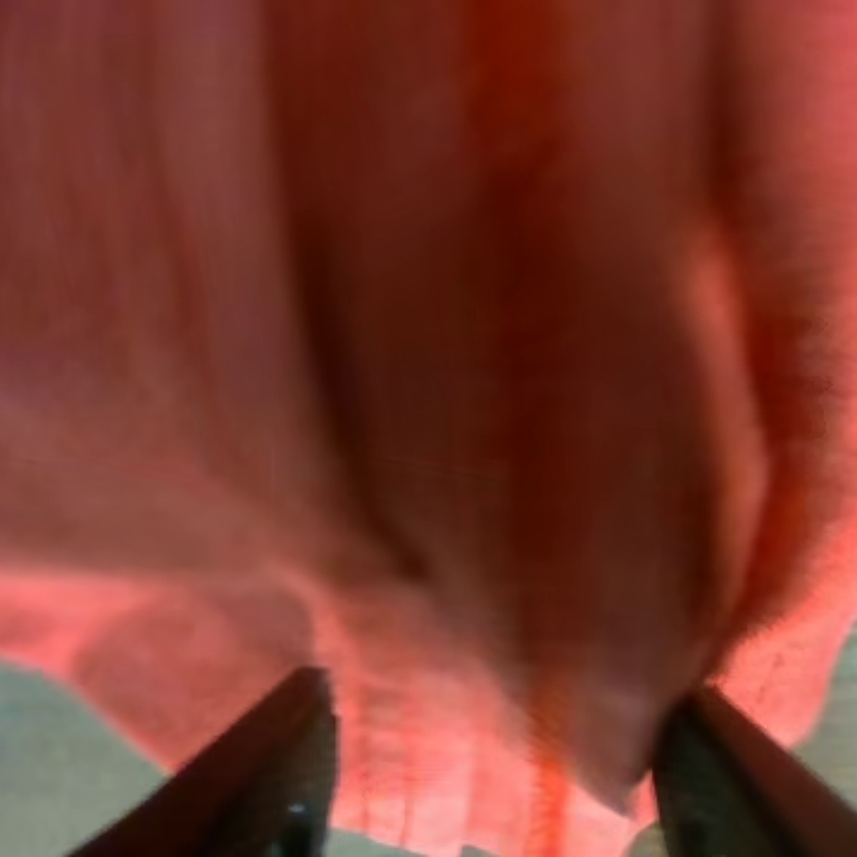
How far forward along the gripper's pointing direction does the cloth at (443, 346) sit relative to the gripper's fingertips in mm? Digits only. 11
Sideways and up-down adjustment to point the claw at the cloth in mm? left by 5, up by 43
